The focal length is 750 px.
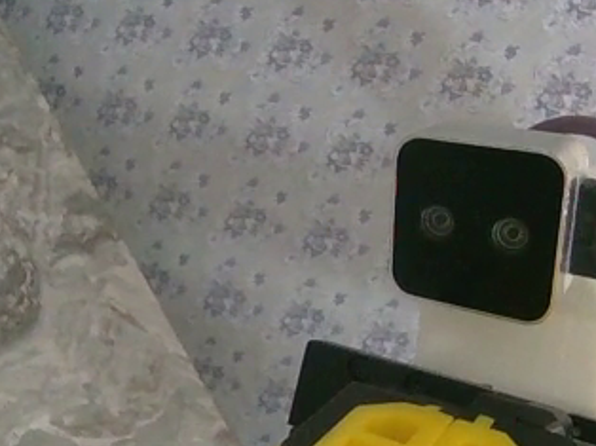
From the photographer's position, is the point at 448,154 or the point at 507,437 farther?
the point at 448,154

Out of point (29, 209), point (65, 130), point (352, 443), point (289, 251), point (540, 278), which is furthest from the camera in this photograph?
point (65, 130)

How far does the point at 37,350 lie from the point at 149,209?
254 mm

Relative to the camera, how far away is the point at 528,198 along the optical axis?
0.168 m

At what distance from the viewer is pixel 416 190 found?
7.10 inches

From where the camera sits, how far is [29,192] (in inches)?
26.18

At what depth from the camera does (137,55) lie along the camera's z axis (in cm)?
78.6

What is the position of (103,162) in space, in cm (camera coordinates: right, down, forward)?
(-20.9, -6.6, 81.6)

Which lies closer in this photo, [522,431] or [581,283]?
[522,431]

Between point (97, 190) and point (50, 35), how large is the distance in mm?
177

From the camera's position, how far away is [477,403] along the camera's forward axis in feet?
0.554

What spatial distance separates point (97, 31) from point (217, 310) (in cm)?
32.1

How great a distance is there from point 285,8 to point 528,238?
0.597 metres

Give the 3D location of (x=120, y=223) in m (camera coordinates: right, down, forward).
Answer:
(-0.191, 0.000, 0.816)

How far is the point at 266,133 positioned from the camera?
2.446 ft

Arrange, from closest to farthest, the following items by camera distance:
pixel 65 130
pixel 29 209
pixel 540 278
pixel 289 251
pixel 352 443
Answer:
pixel 352 443 → pixel 540 278 → pixel 29 209 → pixel 289 251 → pixel 65 130

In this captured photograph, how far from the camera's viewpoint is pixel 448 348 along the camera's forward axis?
0.193 m

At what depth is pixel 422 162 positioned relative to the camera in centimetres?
17.8

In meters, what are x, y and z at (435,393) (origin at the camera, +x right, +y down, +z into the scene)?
(0.033, 0.041, 0.179)

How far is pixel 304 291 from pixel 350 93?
0.658 feet

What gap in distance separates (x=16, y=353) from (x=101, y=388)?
8.1 centimetres

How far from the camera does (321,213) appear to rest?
28.92 inches

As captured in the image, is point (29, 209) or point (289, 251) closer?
point (29, 209)
